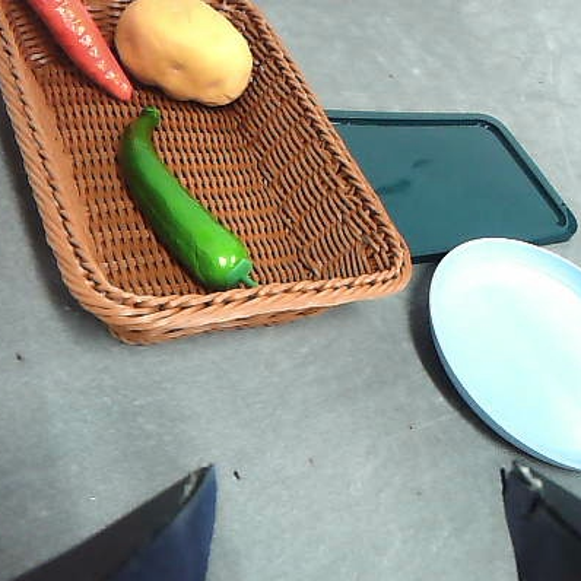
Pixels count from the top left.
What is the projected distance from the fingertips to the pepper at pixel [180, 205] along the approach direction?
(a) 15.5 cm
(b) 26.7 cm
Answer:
b
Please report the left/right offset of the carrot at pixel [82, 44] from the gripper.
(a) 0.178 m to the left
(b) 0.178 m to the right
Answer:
a
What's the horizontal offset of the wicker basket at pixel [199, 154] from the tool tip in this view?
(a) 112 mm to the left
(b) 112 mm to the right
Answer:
a
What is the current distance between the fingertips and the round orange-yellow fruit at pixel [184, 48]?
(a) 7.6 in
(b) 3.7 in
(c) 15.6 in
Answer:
c
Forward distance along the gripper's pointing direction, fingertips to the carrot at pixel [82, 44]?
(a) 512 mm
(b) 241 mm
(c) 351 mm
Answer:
c
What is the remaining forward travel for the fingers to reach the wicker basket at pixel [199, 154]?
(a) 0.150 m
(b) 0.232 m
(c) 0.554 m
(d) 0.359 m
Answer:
d
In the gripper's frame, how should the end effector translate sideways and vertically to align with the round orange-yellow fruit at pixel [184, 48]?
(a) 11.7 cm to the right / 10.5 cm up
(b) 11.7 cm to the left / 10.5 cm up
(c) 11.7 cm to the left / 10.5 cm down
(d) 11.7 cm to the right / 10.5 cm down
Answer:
b
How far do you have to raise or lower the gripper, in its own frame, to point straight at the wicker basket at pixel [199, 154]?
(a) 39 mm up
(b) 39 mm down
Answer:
a
